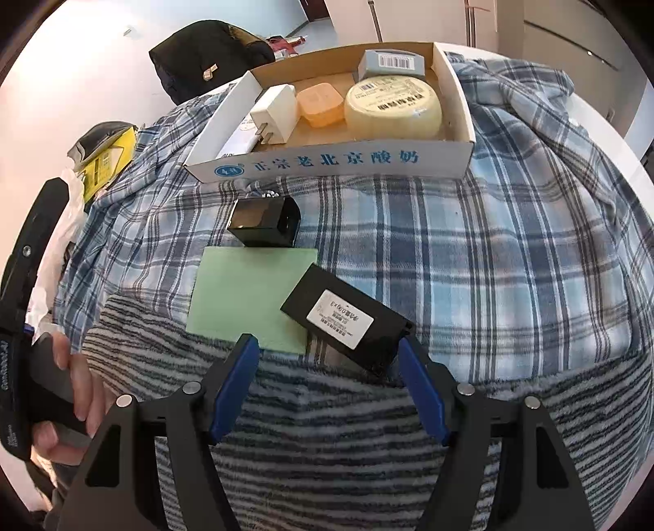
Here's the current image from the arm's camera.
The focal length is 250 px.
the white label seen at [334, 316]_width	1.9 centimeters
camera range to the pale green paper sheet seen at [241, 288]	16.8 centimeters
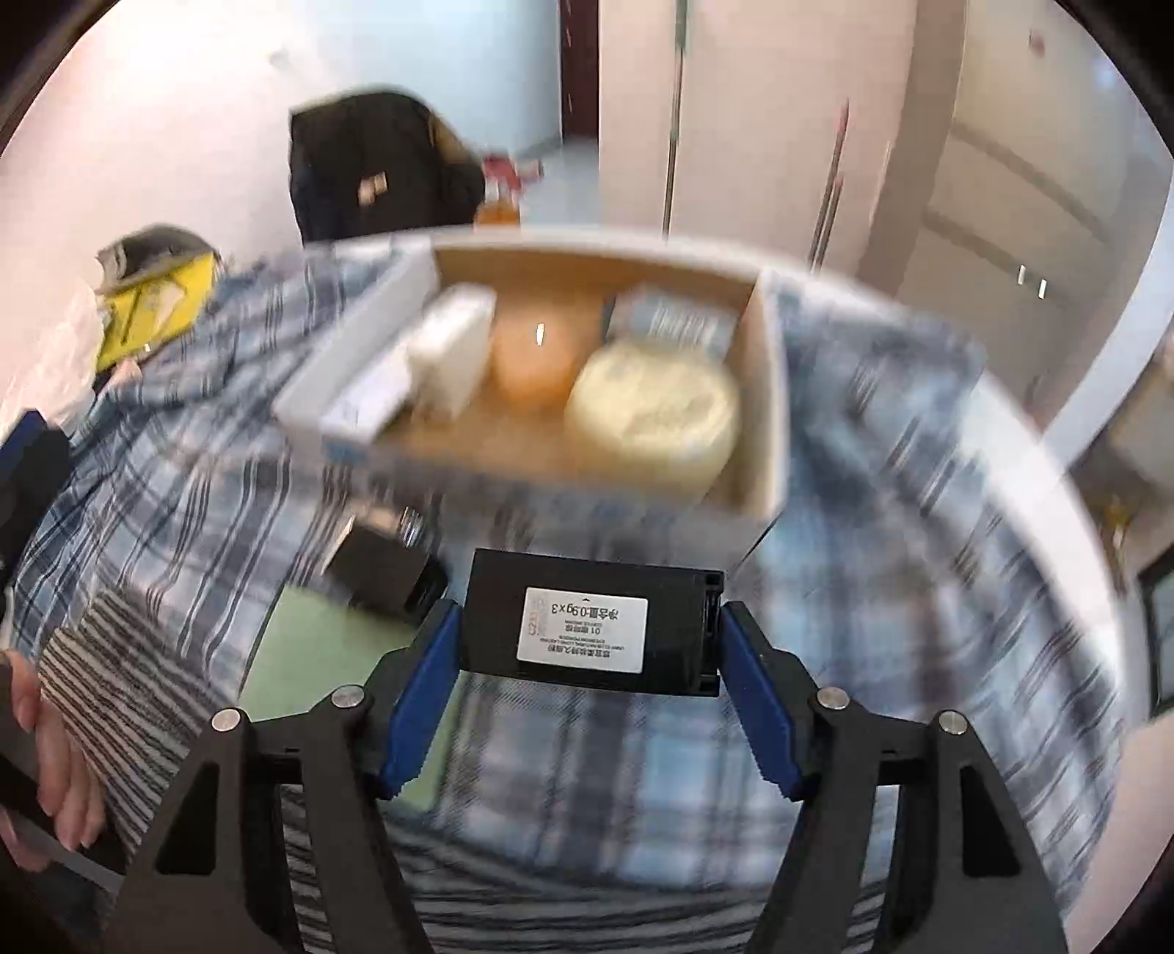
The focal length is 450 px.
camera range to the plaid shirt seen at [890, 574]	17.5 centimeters
